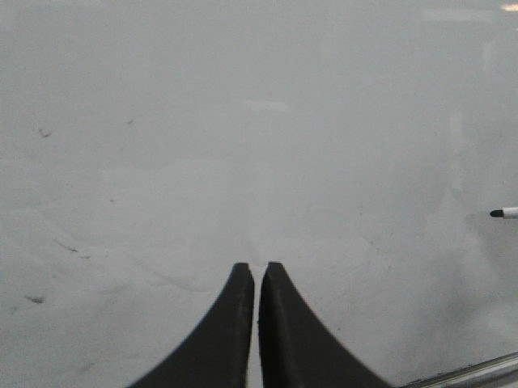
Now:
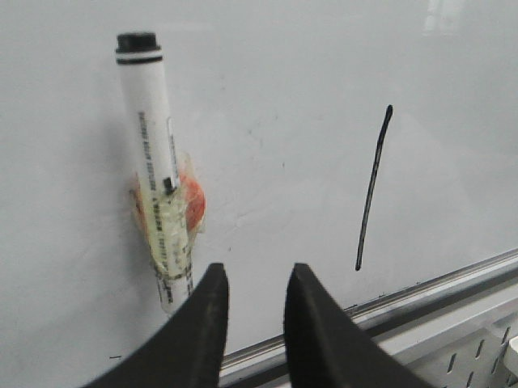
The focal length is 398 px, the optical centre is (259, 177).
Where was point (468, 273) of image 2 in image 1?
[509, 359]
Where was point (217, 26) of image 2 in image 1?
[366, 172]
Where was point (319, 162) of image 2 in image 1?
[414, 266]
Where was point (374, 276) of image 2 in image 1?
[437, 357]
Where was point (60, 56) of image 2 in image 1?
[268, 194]
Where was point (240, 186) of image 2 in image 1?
[356, 282]
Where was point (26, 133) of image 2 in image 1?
[235, 243]
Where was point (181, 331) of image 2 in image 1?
on the gripper
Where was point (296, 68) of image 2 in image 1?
[411, 199]
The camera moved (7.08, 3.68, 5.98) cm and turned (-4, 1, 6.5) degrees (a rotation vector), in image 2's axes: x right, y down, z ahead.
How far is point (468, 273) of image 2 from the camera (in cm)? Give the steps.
In image 1: (509, 359)
Lens distortion: small
Corrected for the turn = (509, 359) rotated by (4, -1, -6.5) degrees = (510, 297)
Shift in x = 510 - 468 = 42 px
Pixels from centre = 510 - 259 = 251 px
Depth = (focal length * move right - pixels from centre * move ahead) / shift = (398 * 7.08 - 251 * 5.98) / 42 = (2817.84 - 1500.98) / 42 = 1316.86 / 42 = 31.4 cm
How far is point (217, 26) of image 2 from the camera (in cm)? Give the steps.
In image 1: (366, 172)
Lens distortion: small
Corrected for the turn = (366, 172) rotated by (4, -1, -6.5) degrees = (356, 133)
Shift in x = 356 - 217 = 139 px
Pixels from centre = 356 - 259 = 97 px
Depth = (focal length * move right - pixels from centre * move ahead) / shift = (398 * 7.08 - 97 * 5.98) / 139 = (2817.84 - 580.06) / 139 = 2237.78 / 139 = 16.1 cm
